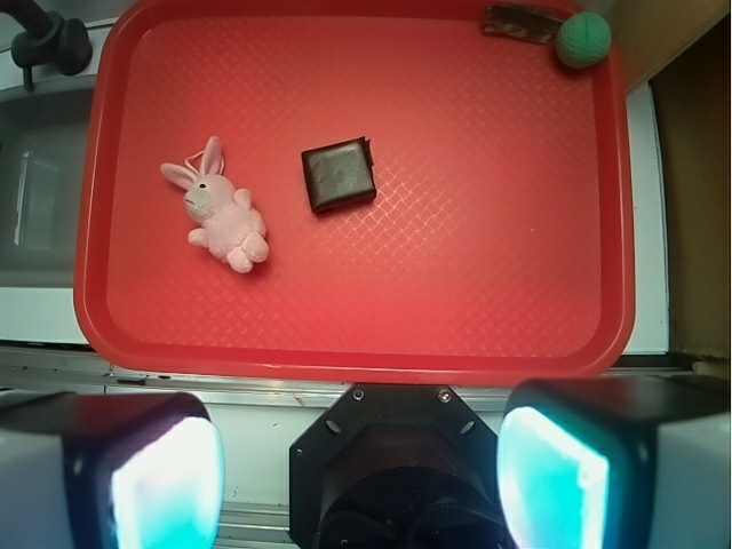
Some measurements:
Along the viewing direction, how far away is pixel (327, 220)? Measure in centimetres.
28.9 centimetres.

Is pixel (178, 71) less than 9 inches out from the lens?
No.

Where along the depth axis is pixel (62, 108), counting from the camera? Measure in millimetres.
308 millimetres.

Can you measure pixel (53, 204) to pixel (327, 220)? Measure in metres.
0.236 metres.

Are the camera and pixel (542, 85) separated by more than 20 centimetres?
Yes.

